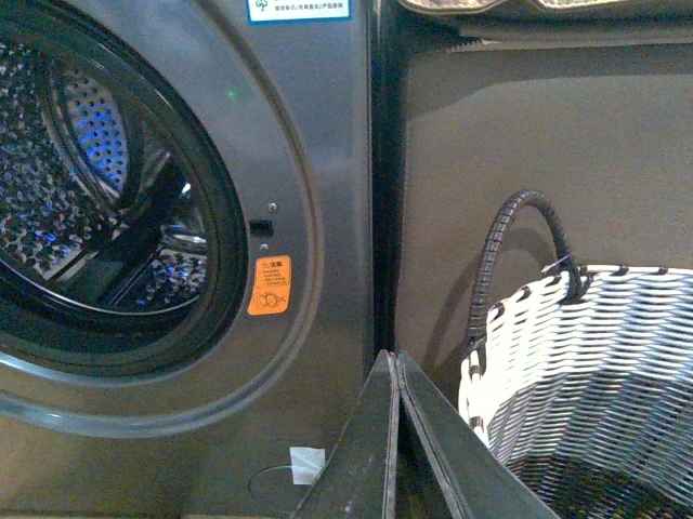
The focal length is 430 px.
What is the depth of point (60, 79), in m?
0.73
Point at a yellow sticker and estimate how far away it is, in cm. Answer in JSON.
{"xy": [273, 270], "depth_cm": 36.1}
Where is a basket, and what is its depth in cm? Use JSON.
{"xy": [576, 388], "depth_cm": 41.5}
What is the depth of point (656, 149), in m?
0.31
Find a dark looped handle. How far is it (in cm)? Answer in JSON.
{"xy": [533, 199], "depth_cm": 28.7}
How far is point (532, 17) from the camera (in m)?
0.26
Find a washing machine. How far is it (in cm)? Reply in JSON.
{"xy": [186, 321], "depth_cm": 40.9}
